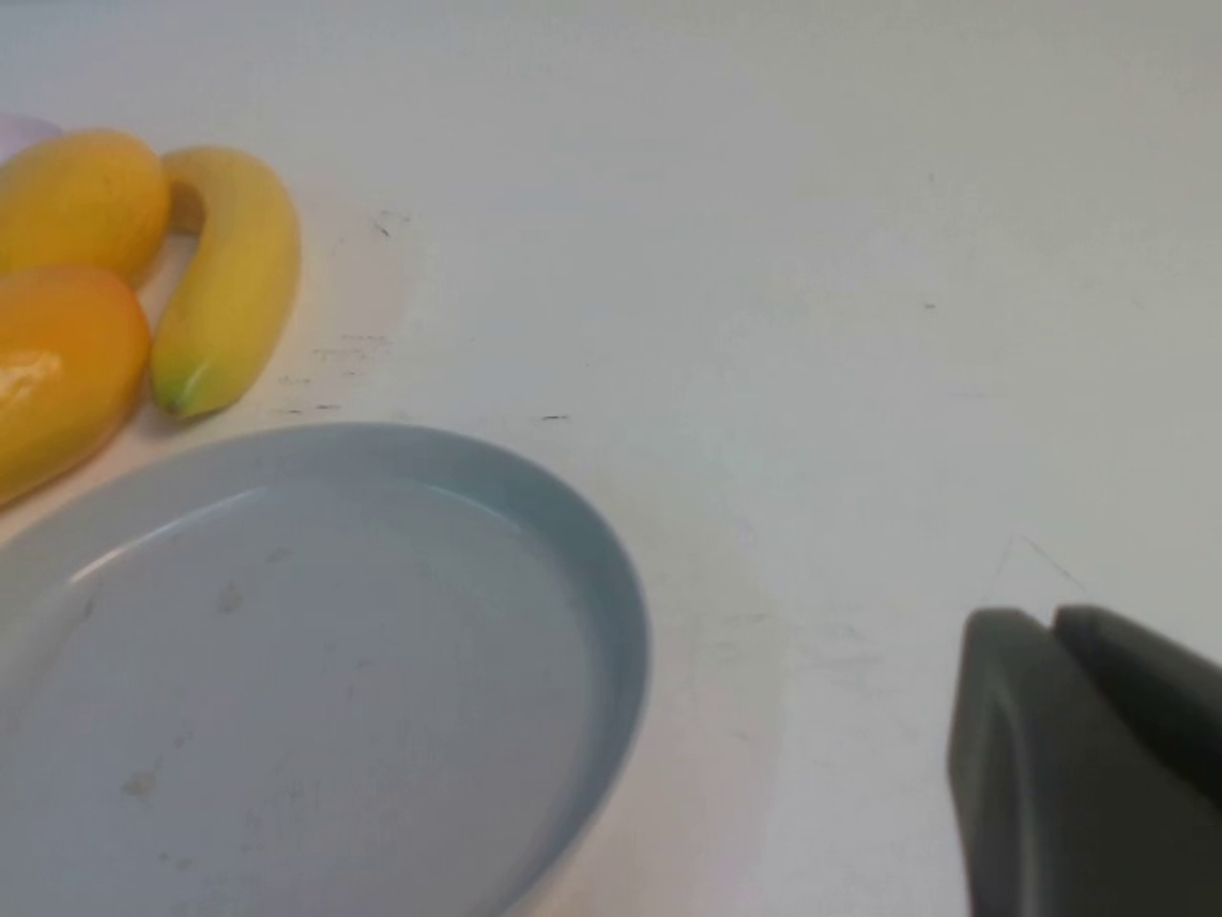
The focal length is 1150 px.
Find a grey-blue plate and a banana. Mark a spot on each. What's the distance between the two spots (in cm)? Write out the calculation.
Grey-blue plate: at (621, 633), depth ~ 27.7 cm
Banana: at (235, 277), depth ~ 37.5 cm
Offset in the image plane ~ 16.0 cm
Depth offset = 37.5 - 27.7 = 9.8 cm
Distance = sqrt(offset in the image plane**2 + depth offset**2) = sqrt(16.0**2 + 9.8**2) = 18.8 cm
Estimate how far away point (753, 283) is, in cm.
40.1
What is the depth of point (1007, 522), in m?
0.30
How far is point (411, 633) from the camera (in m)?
0.29
